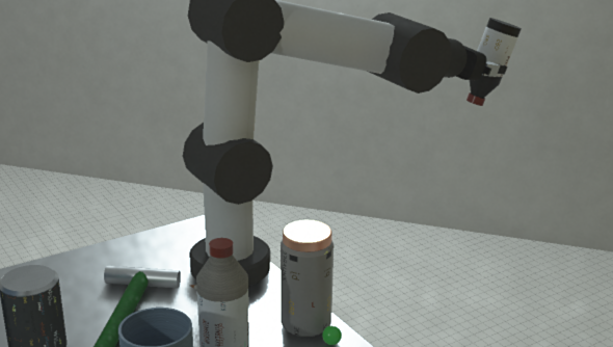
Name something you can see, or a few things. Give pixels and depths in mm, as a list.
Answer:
- bottle [496,53]: 1485 mm
- ball [331,335]: 1179 mm

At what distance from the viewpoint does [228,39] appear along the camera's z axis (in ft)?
3.847

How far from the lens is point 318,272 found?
45.94 inches

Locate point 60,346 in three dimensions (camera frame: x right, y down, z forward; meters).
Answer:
(-0.320, 0.226, 1.159)

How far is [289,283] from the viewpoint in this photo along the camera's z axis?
1179mm

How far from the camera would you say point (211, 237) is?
1.322 metres

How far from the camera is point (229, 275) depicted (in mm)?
1108

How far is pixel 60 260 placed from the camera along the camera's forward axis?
1.396 metres

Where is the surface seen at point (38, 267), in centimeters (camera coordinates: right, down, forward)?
(-34.7, 12.2, 115.7)

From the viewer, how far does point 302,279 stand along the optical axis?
1168 millimetres

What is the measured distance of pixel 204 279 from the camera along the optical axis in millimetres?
1112
